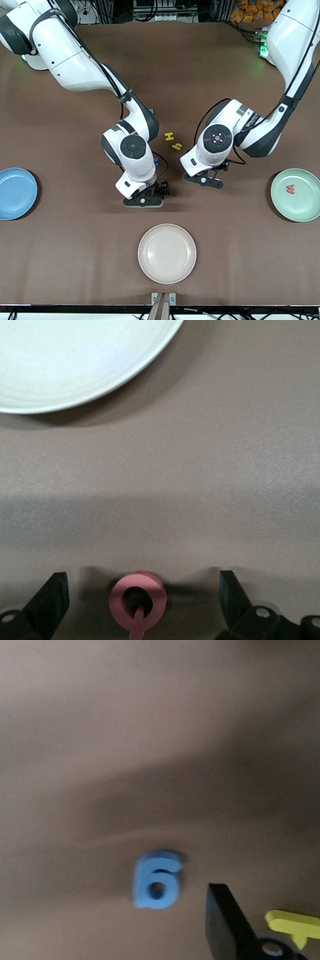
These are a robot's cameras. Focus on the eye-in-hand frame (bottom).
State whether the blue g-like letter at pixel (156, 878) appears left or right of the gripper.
It's right for the blue g-like letter at pixel (156, 878).
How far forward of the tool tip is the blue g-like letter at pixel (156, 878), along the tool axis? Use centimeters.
That'd be 4.5 centimeters.
